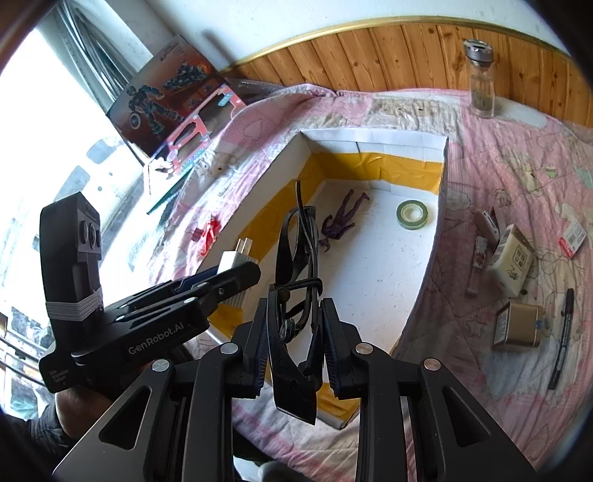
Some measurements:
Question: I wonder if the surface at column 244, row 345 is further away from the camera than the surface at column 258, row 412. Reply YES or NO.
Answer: NO.

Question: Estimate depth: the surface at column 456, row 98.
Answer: 37.1 cm.

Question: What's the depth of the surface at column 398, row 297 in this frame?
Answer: 25.8 cm.

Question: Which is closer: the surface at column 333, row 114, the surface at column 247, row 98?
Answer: The surface at column 333, row 114.

